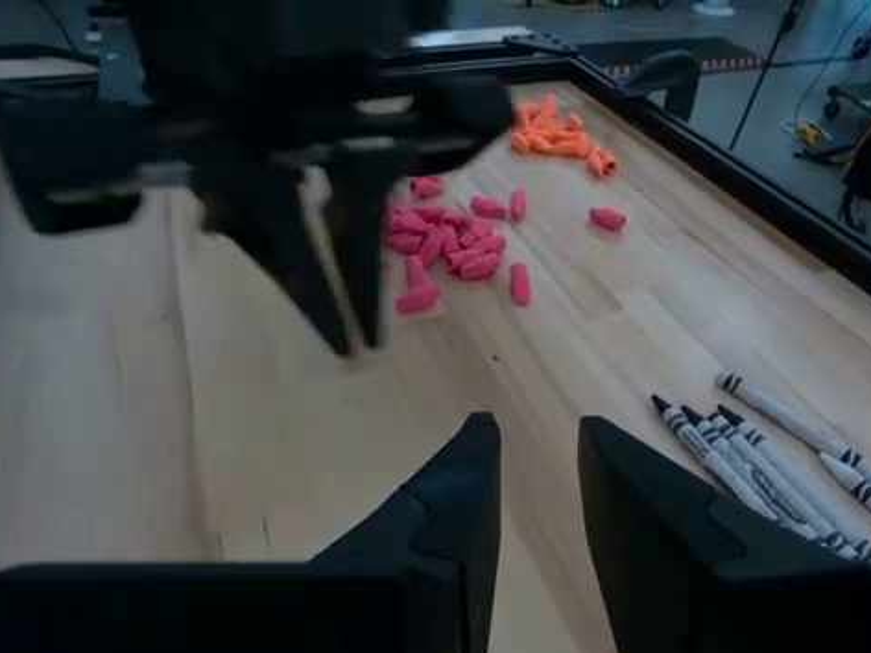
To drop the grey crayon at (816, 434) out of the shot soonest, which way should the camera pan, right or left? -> Left
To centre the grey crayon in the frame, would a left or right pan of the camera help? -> Right
